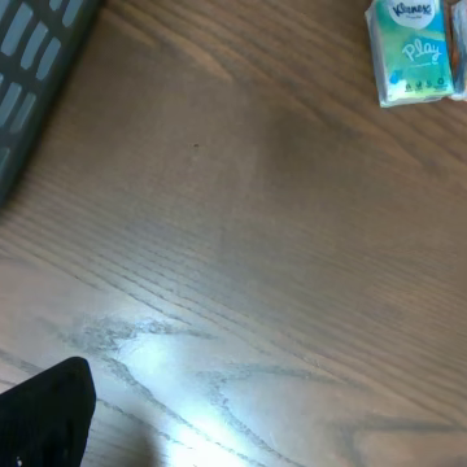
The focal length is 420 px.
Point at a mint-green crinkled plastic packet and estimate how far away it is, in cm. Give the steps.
Pixel: (407, 25)
Edge pixels: (372, 54), (447, 44)
Size in pixels = √((447 − 372)² + (54 − 44)²) = 76 px
Real size ≈ 5.3 cm
Distance from the camera = focal length × real size / size in pixels = 420 × 5.3 / 76 = 29.3 cm
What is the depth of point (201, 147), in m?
0.315
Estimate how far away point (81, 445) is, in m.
0.091
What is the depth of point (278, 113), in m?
0.321
